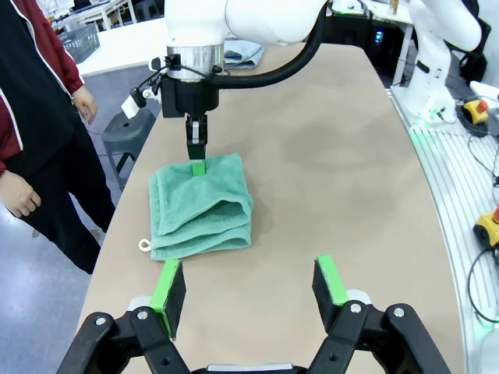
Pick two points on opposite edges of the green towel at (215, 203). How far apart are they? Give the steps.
True size ≈ 17.1 cm
Opposite edges: (151, 214), (251, 198)
Size in the image = sqrt((251 - 151)^2 + (214 - 198)^2) = 101 px
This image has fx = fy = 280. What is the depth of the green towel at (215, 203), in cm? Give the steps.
Depth = focal length * true size / size in the image = 280 * 17.1 / 101 = 47.4 cm
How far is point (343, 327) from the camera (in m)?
0.088
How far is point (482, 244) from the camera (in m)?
0.521
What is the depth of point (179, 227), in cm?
44.2
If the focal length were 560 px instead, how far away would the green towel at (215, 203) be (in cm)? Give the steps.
Depth = focal length * true size / size in the image = 560 * 17.1 / 101 = 94.8 cm
